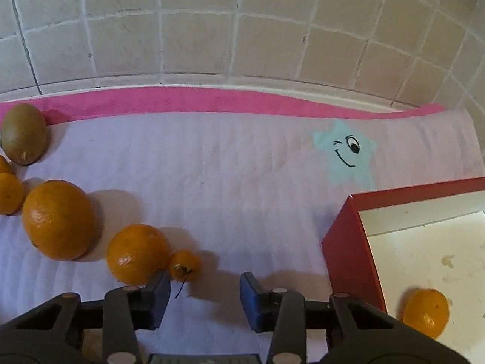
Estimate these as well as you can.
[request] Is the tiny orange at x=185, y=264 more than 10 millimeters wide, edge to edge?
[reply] yes
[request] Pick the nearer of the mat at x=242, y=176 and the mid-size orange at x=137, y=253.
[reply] mid-size orange
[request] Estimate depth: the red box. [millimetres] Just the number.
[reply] 157
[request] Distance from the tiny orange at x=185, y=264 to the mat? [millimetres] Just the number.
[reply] 97
